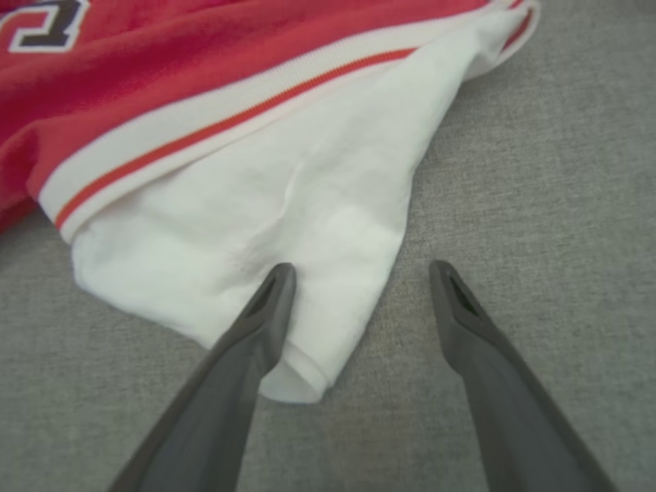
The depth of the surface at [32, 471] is 10.7 cm.
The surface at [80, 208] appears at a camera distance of 10.0 cm.
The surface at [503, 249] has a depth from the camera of 9.5 cm.
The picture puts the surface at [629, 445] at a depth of 7.9 cm.
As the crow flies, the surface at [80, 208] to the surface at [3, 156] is 3.1 cm.
